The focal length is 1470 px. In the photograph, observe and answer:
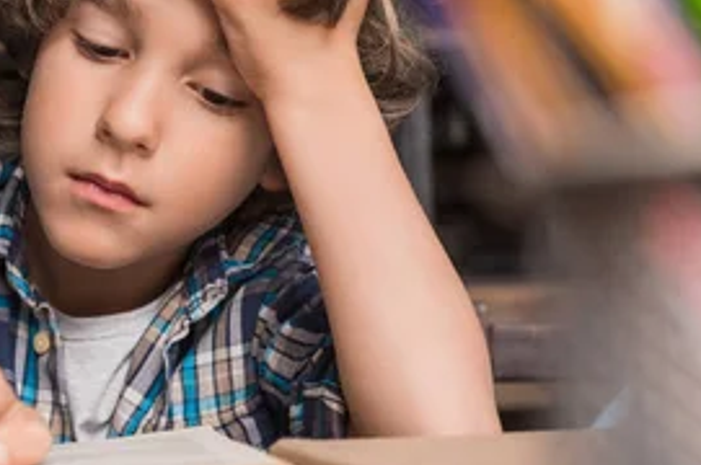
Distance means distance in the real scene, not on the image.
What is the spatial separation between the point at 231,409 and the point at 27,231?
20 centimetres

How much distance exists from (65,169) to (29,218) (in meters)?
0.20

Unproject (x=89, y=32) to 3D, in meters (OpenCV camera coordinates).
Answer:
(-0.16, -0.12, 0.88)

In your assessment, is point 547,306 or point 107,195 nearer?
point 547,306

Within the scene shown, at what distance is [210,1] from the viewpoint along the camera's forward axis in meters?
0.87

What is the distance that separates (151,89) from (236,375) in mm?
236

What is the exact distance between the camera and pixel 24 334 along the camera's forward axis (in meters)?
1.01

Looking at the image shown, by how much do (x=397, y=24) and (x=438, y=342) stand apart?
1.43 feet

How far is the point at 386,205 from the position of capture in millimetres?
854

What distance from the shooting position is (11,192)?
1049 millimetres

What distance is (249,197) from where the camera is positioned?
3.50ft

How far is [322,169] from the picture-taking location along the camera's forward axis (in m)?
0.85

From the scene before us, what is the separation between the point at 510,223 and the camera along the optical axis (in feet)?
0.89

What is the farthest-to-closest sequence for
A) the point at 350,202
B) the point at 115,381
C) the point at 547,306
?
1. the point at 115,381
2. the point at 350,202
3. the point at 547,306

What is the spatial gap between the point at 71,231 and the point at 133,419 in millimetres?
172

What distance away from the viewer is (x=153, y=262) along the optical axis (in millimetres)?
1008

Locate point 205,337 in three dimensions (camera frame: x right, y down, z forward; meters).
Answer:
(-0.10, 0.07, 1.01)

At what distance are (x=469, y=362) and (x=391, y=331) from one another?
5cm

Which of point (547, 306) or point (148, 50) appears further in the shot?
point (148, 50)

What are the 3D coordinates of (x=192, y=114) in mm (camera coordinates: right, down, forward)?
(-94, -70, 873)

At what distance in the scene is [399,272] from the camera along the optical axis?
0.83 meters

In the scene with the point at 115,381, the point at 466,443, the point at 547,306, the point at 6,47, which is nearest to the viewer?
the point at 547,306
